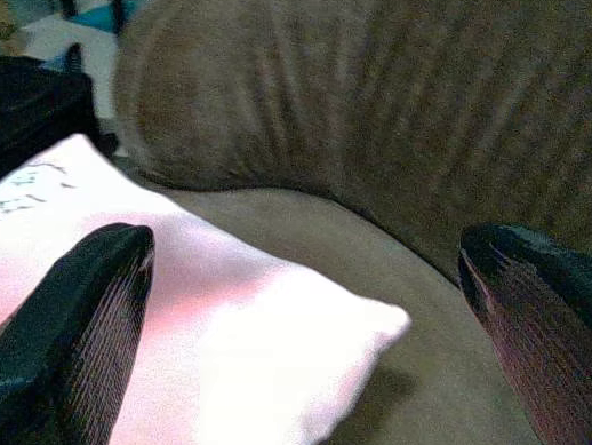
In camera coordinates, the surface at (416,292) has a depth of 549 mm.
Measured from the camera, the surface at (185,86) is 565 mm away.
Out of the surface at (149,133) and the surface at (526,13), the one further from the camera is the surface at (149,133).
How much farther the surface at (508,108) is than the surface at (36,426) from the camera: 420 mm.
